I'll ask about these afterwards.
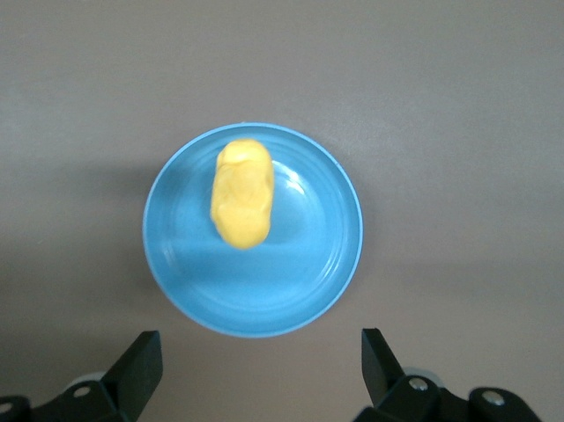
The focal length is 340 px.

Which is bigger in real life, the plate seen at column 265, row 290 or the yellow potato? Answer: The plate.
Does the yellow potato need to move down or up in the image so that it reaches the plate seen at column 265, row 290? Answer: Down.
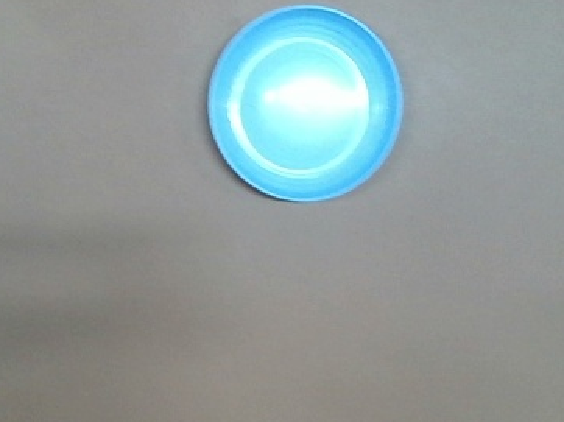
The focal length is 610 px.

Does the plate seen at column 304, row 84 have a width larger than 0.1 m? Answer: Yes.
